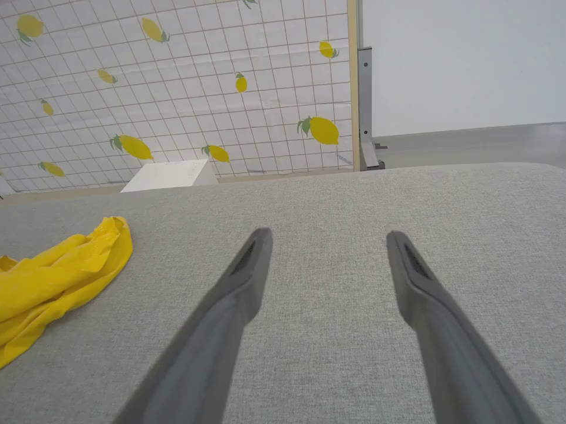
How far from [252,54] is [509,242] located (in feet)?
2.239

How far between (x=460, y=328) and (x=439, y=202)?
0.910ft

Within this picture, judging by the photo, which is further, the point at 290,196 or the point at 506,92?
the point at 506,92

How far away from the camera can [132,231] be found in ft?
1.147

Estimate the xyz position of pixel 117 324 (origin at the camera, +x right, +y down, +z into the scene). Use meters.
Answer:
(-0.133, 0.092, 0.250)

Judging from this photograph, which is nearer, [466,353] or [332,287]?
[466,353]

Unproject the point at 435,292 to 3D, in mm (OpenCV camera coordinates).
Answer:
(41, 22, 74)

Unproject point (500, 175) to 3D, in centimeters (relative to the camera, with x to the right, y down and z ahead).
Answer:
(27.7, -4.7, 33.5)

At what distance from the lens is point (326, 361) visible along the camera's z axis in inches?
7.62

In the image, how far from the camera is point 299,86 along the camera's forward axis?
29.14 inches

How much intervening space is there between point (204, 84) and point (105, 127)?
1.144 ft

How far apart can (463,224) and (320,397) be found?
0.211m

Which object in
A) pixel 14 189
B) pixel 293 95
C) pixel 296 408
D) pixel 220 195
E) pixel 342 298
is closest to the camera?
pixel 296 408

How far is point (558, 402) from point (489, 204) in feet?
0.653

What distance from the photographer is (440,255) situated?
0.799 ft

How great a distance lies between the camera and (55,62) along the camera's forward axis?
0.794m

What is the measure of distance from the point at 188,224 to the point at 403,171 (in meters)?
0.274

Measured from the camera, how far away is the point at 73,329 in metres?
0.255

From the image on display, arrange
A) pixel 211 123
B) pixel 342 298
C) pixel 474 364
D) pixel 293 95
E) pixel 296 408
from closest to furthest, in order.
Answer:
1. pixel 474 364
2. pixel 296 408
3. pixel 342 298
4. pixel 293 95
5. pixel 211 123

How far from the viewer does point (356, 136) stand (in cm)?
80.4

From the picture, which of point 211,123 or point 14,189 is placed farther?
point 14,189

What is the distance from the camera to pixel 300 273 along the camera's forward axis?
254 millimetres

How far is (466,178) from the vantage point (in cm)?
33.7
